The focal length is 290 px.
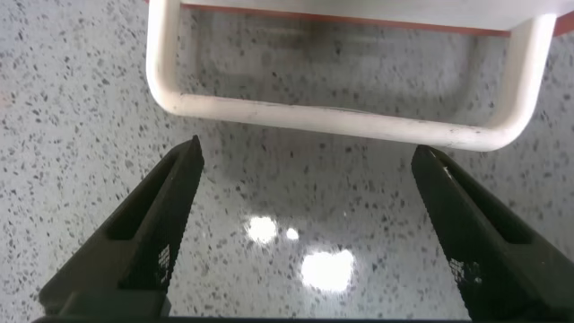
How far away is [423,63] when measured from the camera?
0.146 metres

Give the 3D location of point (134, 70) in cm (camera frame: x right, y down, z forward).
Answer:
(-8.3, -5.2, 15.9)

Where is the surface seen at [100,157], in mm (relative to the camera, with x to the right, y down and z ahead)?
(-106, -4, 166)

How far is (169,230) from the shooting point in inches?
3.69

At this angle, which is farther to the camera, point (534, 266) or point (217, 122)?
point (217, 122)

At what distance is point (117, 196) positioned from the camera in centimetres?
16.8

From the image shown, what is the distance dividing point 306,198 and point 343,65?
0.072 metres

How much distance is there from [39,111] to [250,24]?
13.2cm

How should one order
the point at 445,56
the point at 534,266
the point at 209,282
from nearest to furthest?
the point at 534,266 < the point at 445,56 < the point at 209,282

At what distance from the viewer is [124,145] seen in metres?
0.164

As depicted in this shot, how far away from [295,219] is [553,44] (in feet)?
0.505

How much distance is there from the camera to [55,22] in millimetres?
160

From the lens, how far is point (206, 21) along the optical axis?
0.501 ft

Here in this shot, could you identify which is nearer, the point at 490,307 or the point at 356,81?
the point at 490,307

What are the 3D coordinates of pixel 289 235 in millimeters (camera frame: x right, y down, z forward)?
(2, 39, 162)

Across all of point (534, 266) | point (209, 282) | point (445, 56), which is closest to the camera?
point (534, 266)

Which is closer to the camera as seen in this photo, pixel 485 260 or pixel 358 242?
pixel 485 260

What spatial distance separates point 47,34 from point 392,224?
0.714 ft

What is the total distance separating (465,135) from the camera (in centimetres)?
11.7

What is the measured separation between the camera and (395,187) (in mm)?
154

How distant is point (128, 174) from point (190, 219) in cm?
4.4

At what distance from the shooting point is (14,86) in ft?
0.545

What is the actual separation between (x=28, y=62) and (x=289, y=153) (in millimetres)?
157
